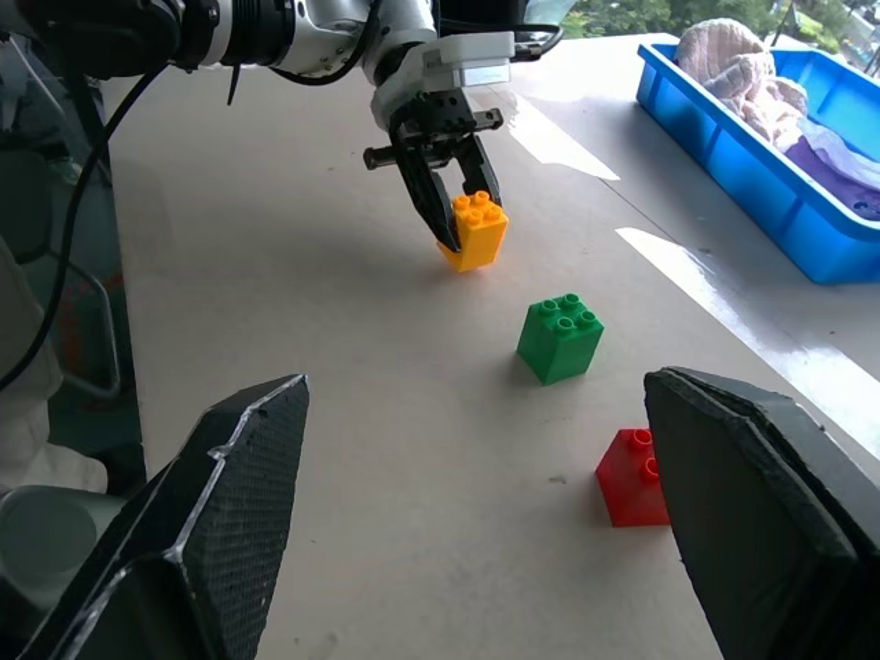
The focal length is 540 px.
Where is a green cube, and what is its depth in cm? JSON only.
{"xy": [560, 336], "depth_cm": 29.2}
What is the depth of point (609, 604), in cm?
22.3
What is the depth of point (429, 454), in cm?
27.1
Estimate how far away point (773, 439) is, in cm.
6.9
